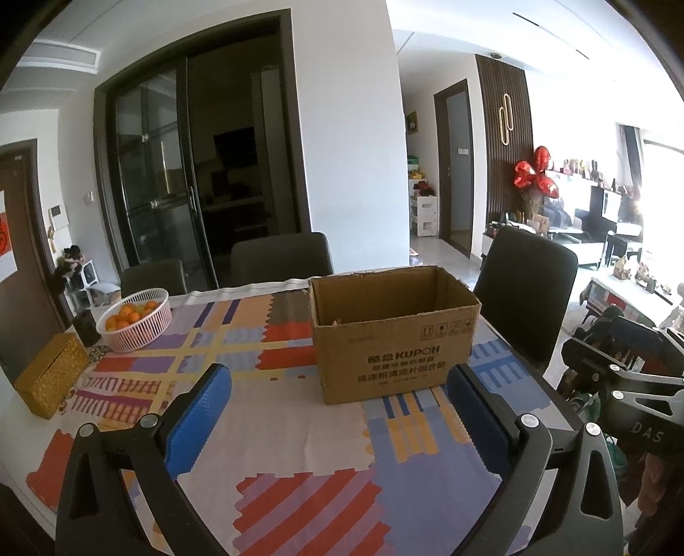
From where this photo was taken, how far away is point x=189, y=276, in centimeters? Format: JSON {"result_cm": 171}
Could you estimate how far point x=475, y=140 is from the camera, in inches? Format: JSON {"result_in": 83}
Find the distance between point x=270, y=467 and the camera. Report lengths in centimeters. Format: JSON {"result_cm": 28}
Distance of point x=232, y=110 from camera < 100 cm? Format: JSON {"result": false}
